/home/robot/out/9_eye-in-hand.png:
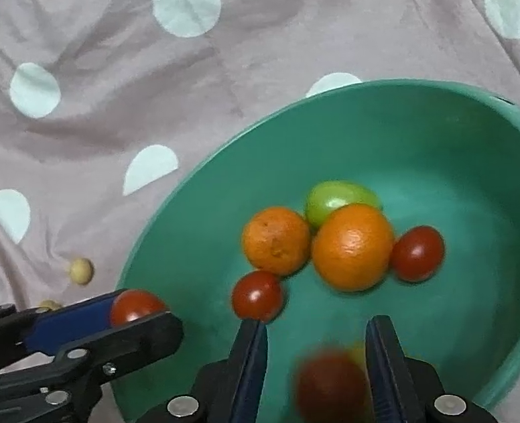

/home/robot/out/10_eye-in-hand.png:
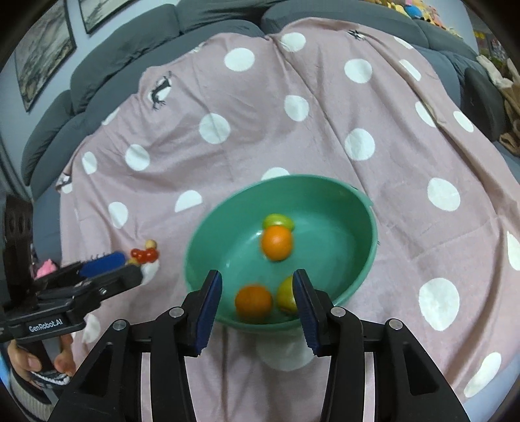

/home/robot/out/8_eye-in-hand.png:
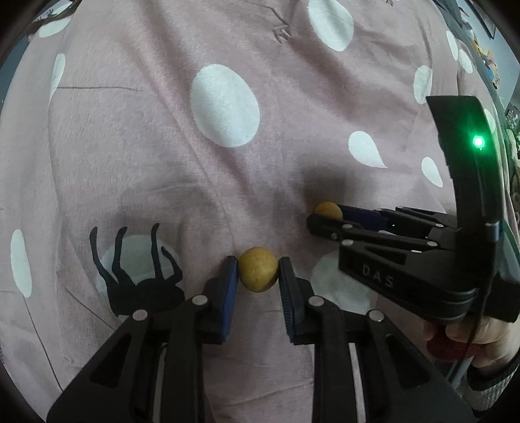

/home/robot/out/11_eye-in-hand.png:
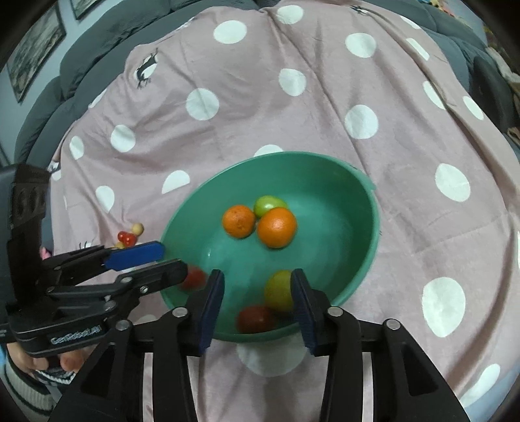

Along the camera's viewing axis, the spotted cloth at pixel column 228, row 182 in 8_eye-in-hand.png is 15.7 cm out.
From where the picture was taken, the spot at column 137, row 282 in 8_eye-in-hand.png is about 10.6 cm away.
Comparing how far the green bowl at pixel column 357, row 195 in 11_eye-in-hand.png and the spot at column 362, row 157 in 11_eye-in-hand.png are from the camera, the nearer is the green bowl at pixel column 357, row 195 in 11_eye-in-hand.png.
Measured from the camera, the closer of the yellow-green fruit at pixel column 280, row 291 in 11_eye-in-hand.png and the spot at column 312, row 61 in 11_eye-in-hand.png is the yellow-green fruit at pixel column 280, row 291 in 11_eye-in-hand.png.
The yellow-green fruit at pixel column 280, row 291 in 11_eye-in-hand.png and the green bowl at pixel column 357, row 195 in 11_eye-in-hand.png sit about 11.1 cm from each other.
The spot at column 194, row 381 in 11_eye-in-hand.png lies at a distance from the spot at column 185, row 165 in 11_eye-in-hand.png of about 40.0 cm.
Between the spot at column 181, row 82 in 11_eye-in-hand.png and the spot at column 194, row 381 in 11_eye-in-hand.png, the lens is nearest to the spot at column 194, row 381 in 11_eye-in-hand.png.
